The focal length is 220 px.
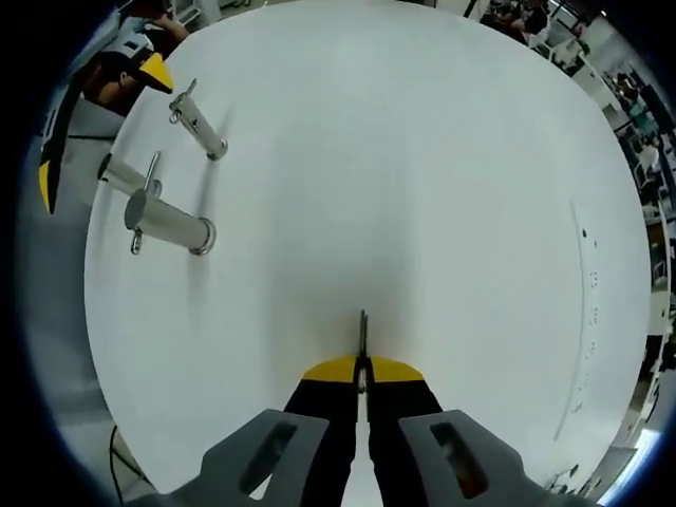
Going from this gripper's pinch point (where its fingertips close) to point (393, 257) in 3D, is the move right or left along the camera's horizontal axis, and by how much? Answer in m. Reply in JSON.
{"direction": "right", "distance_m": 0.020}

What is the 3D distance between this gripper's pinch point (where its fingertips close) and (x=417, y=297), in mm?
52

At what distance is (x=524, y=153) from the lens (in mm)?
149

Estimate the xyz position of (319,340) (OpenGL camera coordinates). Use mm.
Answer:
(-19, -47, -121)

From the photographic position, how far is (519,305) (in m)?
0.129

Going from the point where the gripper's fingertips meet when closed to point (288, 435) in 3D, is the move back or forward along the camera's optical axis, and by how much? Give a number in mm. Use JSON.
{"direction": "back", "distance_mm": 78}

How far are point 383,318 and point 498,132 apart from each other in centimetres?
19.1

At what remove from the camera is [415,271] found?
129 millimetres

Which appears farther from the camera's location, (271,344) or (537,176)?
(537,176)

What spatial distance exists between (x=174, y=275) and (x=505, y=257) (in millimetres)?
235

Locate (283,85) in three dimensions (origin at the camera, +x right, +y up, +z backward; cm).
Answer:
(-6.0, 15.2, -14.6)

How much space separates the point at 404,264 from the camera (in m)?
0.129

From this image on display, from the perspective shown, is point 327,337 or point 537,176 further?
point 537,176

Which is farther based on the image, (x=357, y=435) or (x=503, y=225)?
(x=503, y=225)

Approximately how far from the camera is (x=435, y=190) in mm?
137

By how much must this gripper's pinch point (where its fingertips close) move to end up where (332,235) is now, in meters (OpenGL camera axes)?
(-0.016, 0.075, -0.004)

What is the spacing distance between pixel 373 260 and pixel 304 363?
7.3 cm

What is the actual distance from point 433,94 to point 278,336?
226mm

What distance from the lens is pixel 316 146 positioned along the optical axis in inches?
5.41

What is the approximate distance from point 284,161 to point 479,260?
5.72 inches

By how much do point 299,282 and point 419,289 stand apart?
7.0cm

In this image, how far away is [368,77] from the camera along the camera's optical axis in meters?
0.150

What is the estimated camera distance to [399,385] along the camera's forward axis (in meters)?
0.077

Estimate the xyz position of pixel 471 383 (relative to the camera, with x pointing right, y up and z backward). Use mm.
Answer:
(82, -87, -121)

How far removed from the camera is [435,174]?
139 millimetres
